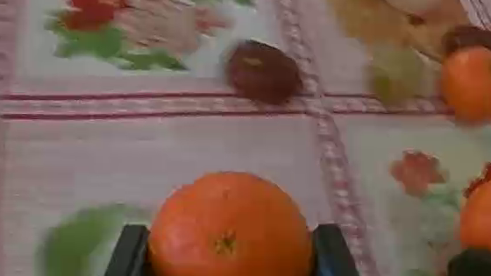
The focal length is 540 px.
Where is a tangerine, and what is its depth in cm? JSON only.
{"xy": [477, 84], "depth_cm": 20.6}
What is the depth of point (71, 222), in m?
0.16
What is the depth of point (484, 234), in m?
0.14
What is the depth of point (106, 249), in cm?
15.6
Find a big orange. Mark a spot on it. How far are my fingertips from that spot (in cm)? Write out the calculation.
Where the fingertips would meet: at (227, 240), depth ≈ 13.1 cm
Big orange: at (228, 242), depth ≈ 10.0 cm
Ahead = object depth − fingertip depth = 10.0 − 13.1 = -3.1 cm
Right of the fingertips ≈ 0.0 cm
Down from the fingertips ≈ -0.8 cm
Straight-line distance = √(ahead² + right² + down²) = √((-3.1)² + 0.0² + (-0.8)²) = 3.2 cm
